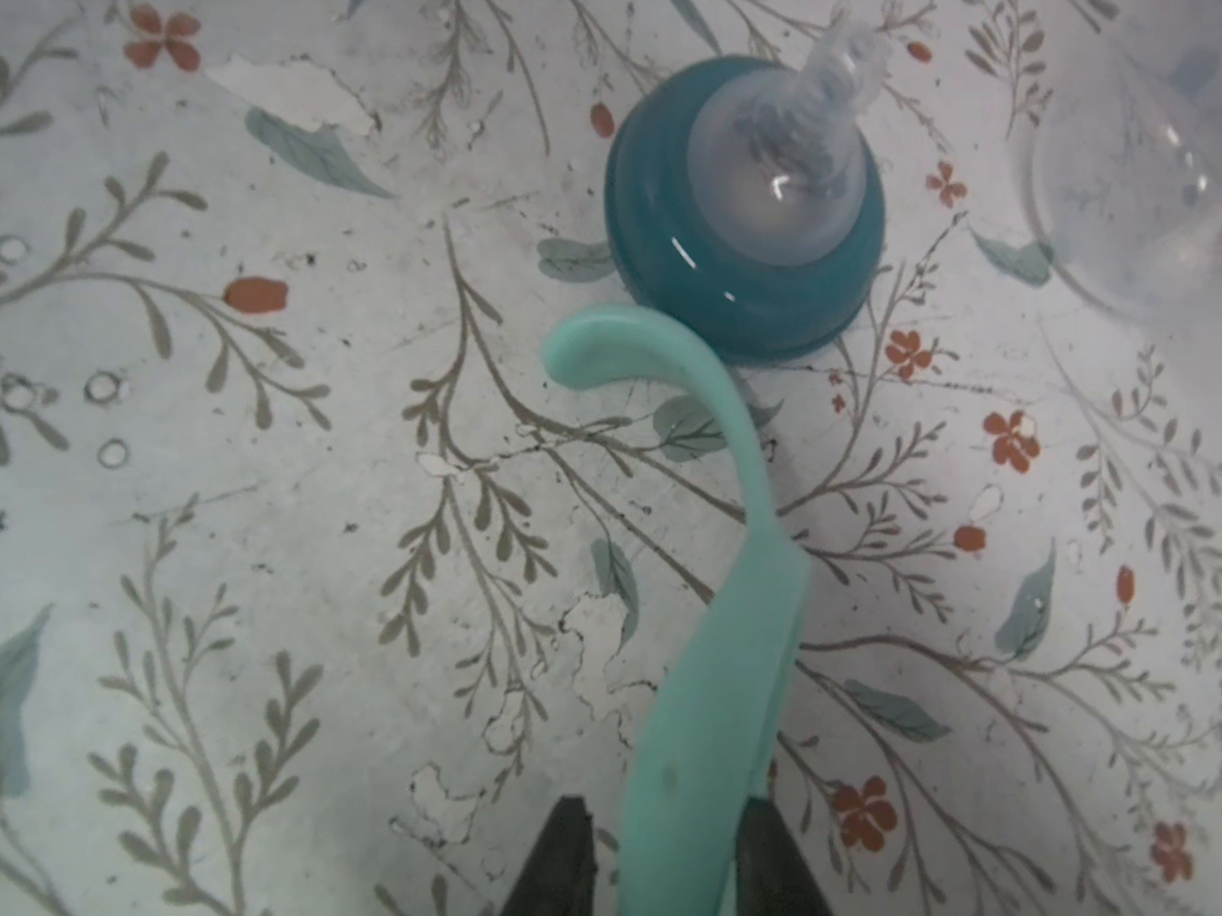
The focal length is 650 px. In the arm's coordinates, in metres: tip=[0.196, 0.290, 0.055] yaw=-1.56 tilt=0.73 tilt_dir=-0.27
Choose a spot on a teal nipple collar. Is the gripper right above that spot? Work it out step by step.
Teal nipple collar: pixel (749, 215)
Where the gripper would land: (668, 841)
Offset right in the image ≈ 0.018 m
Offset up in the image ≈ 0.107 m
Image right, in the arm's axes = (cos(yaw), sin(yaw)) = (cos(-1.56), sin(-1.56)) = (0.011, -1.000)
Image up, in the arm's axes = (-sin(yaw), cos(yaw)) = (1.000, 0.011)
Move = offset right * image right + offset up * image up = 0.018 * (0.011, -1.000) + 0.107 * (1.000, 0.011) = (0.107, -0.017) m
Goal = tip + move = (0.196, 0.290) + (0.107, -0.017) = (0.303, 0.273) m
Distance to move = sqrt(0.107^2 + (-0.017)^2) = 0.108 m
Lined up (within 0.02 m)? 0.108 >= 0.02, so no
